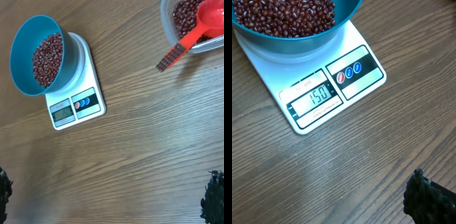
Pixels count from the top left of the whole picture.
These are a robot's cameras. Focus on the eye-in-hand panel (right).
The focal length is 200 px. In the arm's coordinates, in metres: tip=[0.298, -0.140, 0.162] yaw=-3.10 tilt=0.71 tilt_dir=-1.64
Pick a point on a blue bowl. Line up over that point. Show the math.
Blue bowl: pixel (289, 43)
Going straight down, the gripper lands at: (300, 171)
Error right in the picture ~ -0.018 m
Error up in the picture ~ 0.122 m
Picture right, in the arm's axes = (cos(yaw), sin(yaw)) = (cos(-3.10), sin(-3.10)) = (-0.999, -0.042)
Picture up, in the arm's axes = (-sin(yaw), cos(yaw)) = (0.042, -0.999)
Move = error right * picture right + error up * picture up = -0.018 * (-0.999, -0.042) + 0.122 * (0.042, -0.999) = (0.023, -0.121) m
Goal = tip + move = (0.298, -0.140) + (0.023, -0.121) = (0.321, -0.261) m
Length of the move = sqrt(0.023**2 + (-0.121)**2) = 0.123 m
Lined up before moving (within 0.02 m)? 0.123 >= 0.02, so no
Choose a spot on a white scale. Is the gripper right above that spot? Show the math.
White scale: pixel (360, 77)
Going straight down, the gripper lands at: (300, 171)
Error right in the picture ~ 0.078 m
Error up in the picture ~ 0.126 m
Picture right, in the arm's axes = (cos(yaw), sin(yaw)) = (cos(-3.10), sin(-3.10)) = (-0.999, -0.042)
Picture up, in the arm's axes = (-sin(yaw), cos(yaw)) = (0.042, -0.999)
Move = error right * picture right + error up * picture up = 0.078 * (-0.999, -0.042) + 0.126 * (0.042, -0.999) = (-0.073, -0.129) m
Goal = tip + move = (0.298, -0.140) + (-0.073, -0.129) = (0.225, -0.269) m
Length of the move = sqrt((-0.073)**2 + (-0.129)**2) = 0.148 m
Lined up (within 0.02 m)? 0.148 >= 0.02, so no
